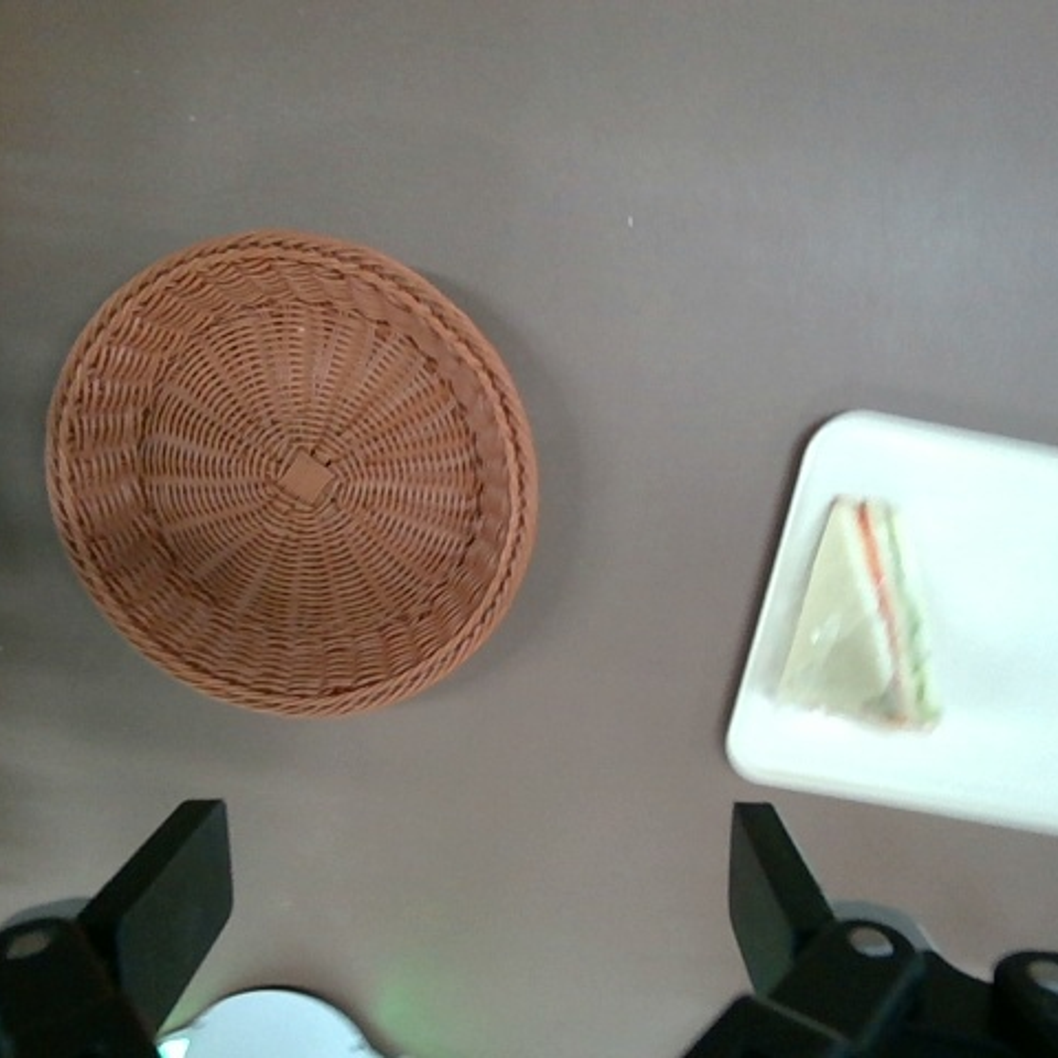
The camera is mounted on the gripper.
the round reddish-brown wicker basket breadth: 29.1 centimetres
the round reddish-brown wicker basket z distance from camera: 54.0 centimetres
